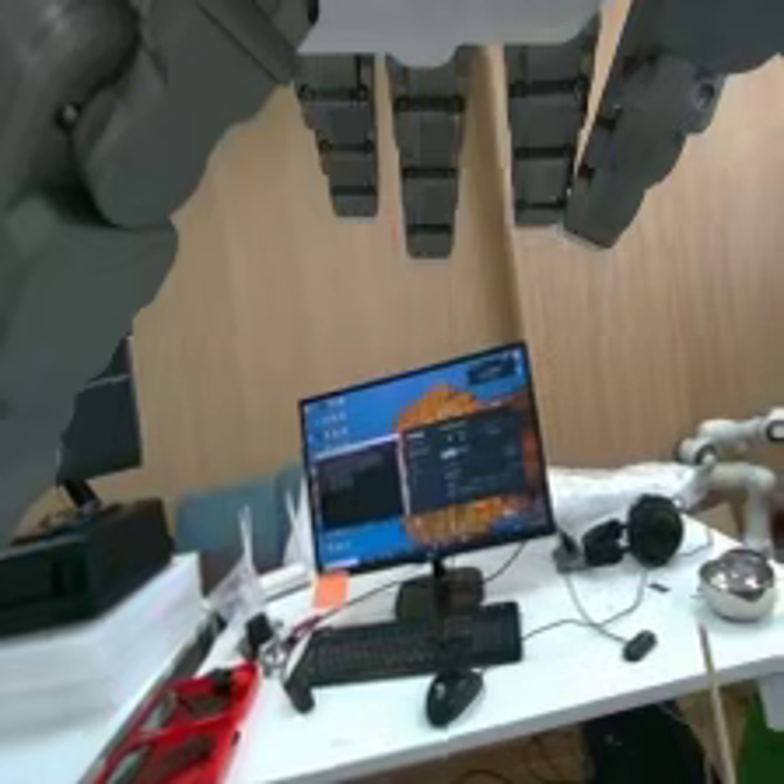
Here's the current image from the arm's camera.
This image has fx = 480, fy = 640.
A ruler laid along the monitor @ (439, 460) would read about 53.7 cm.
